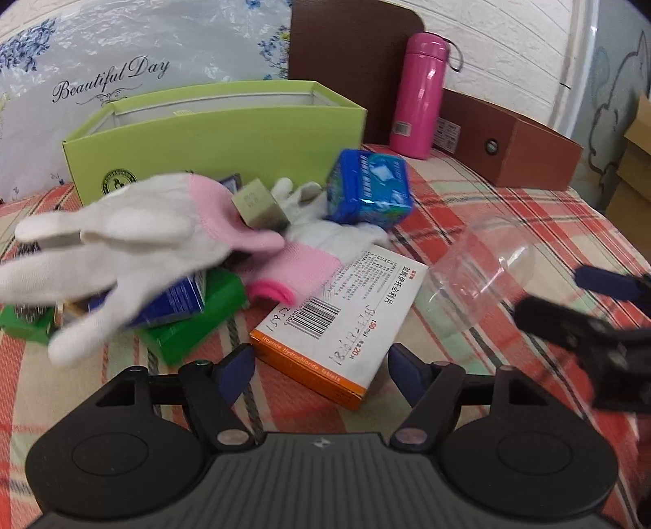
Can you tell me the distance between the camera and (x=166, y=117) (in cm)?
19.8

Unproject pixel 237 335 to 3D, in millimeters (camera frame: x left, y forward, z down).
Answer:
(50, 172, 35)

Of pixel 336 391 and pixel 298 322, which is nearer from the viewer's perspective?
pixel 336 391

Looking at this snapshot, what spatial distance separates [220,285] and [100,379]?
3.73 inches

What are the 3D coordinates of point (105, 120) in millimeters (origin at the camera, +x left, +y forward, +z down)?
(257, 256, -185)

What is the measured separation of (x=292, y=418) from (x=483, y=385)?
9.3 cm

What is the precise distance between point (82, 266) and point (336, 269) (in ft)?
0.474

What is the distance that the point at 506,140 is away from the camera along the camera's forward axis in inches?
13.24

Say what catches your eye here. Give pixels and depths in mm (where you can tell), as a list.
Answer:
- clear plastic cup (480, 277)
- white-and-orange medicine box (342, 322): 165 mm
- open brown box (513, 147): 336 mm
- small olive box (258, 204): 183 mm
- open lime-green box (216, 138): 227 mm
- pink bottle (419, 98): 359 mm

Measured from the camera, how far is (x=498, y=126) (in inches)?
13.41

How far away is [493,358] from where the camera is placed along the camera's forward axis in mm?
178

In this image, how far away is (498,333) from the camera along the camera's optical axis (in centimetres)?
19.5

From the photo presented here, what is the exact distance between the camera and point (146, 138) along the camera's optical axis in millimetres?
202

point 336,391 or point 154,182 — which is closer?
point 336,391

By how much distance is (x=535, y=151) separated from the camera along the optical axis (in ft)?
1.170

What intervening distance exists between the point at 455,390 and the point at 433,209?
269 mm

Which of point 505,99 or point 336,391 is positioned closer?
point 336,391

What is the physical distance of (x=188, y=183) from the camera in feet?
0.561
